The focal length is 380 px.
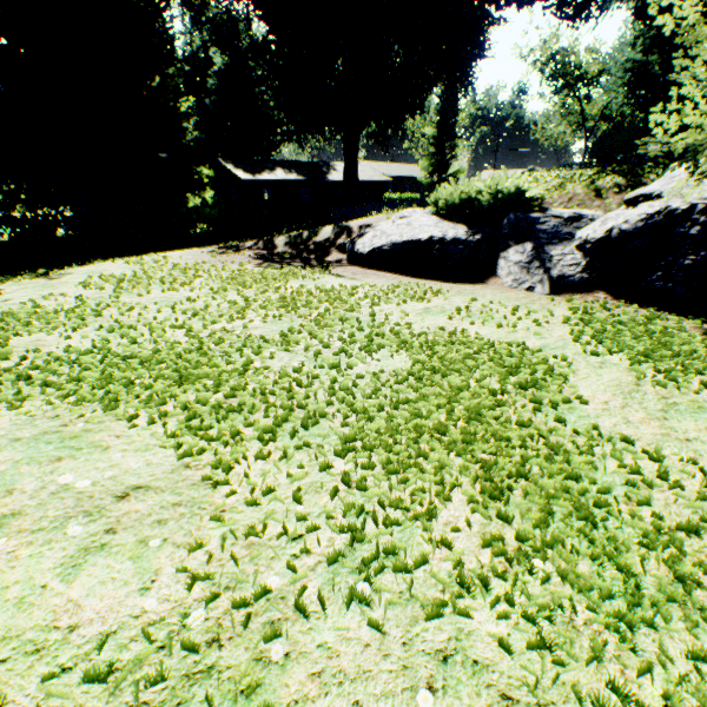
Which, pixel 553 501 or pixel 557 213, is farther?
pixel 557 213

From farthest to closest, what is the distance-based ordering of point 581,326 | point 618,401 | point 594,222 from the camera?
1. point 594,222
2. point 581,326
3. point 618,401

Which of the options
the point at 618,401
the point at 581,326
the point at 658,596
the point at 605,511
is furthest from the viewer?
the point at 581,326

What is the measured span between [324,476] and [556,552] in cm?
153

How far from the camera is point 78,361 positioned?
4549 millimetres

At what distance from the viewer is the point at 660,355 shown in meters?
4.56

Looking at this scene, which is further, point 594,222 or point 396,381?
point 594,222

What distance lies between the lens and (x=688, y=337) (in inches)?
201

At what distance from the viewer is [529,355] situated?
15.4 ft

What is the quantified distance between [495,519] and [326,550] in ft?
3.57

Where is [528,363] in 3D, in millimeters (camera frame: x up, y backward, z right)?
(-112, -4368, 2039)

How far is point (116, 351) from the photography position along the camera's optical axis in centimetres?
471

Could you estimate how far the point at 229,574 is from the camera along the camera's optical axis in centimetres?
210

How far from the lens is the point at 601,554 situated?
2.12 metres

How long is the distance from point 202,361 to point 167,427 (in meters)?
1.34

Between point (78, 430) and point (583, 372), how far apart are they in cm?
509

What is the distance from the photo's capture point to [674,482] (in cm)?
263

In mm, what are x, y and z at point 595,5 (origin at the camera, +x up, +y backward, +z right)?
(19758, -20809, 13733)

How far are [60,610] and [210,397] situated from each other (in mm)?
2062

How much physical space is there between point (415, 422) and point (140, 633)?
228 centimetres

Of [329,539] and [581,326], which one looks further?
[581,326]

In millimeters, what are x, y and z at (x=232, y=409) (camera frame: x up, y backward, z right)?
(-522, -3575, -1135)

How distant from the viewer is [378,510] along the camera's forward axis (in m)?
2.50
